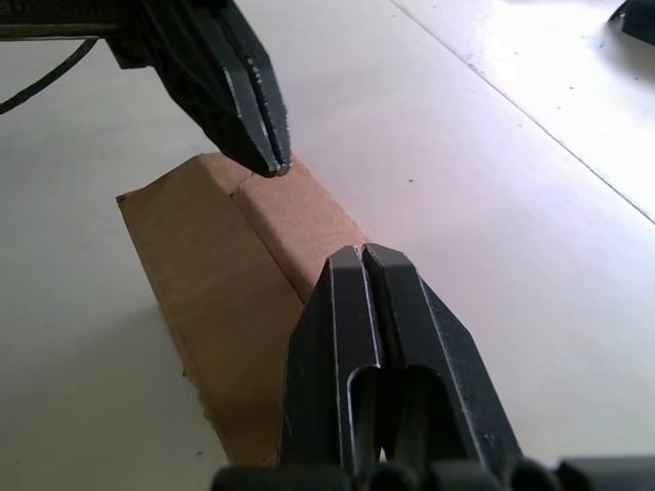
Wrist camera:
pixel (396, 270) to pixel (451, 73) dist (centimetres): 26.4
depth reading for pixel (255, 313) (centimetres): 10.9
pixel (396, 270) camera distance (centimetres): 8.1
